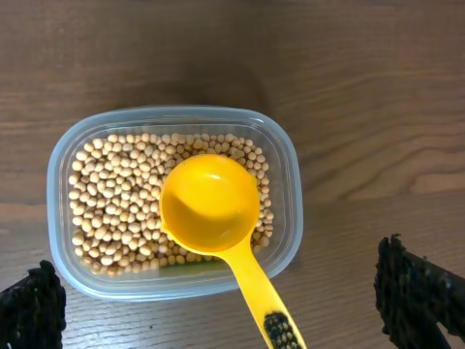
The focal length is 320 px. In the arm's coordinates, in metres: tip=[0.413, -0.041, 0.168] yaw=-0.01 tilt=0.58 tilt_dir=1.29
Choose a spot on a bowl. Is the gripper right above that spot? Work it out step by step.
Bowl: pixel (188, 280)
Spot straight below the gripper: (176, 245)
Offset right in the picture ≈ 0.007 m
Offset up in the picture ≈ -0.020 m
Picture right, in the arm's axes = (cos(yaw), sin(yaw)) = (cos(-0.01), sin(-0.01)) = (1.000, -0.010)
Picture up, in the arm's axes = (-sin(yaw), cos(yaw)) = (0.010, 1.000)
Move = offset right · picture right + offset up · picture up = 0.007 · (1.000, -0.010) + (-0.020) · (0.010, 1.000) = (0.007, -0.020) m
Goal = tip + move = (0.413, -0.041) + (0.007, -0.020) = (0.420, -0.061) m
Distance to move = √(0.007² + (-0.020)²) = 0.021 m
Lined up (within 0.02 m)? 0.021 ≥ 0.02, so no
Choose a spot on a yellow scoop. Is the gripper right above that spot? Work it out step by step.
Yellow scoop: pixel (209, 192)
Spot straight below the gripper: (176, 245)
Offset right in the picture ≈ 0.021 m
Offset up in the picture ≈ 0.037 m
Picture right, in the arm's axes = (cos(yaw), sin(yaw)) = (cos(-0.01), sin(-0.01)) = (1.000, -0.010)
Picture up, in the arm's axes = (-sin(yaw), cos(yaw)) = (0.010, 1.000)
Move = offset right · picture right + offset up · picture up = 0.021 · (1.000, -0.010) + 0.037 · (0.010, 1.000) = (0.021, 0.037) m
Goal = tip + move = (0.413, -0.041) + (0.021, 0.037) = (0.434, -0.004) m
Distance to move = √(0.021² + 0.037²) = 0.043 m
Lined up (within 0.02 m)? 0.043 ≥ 0.02, so no
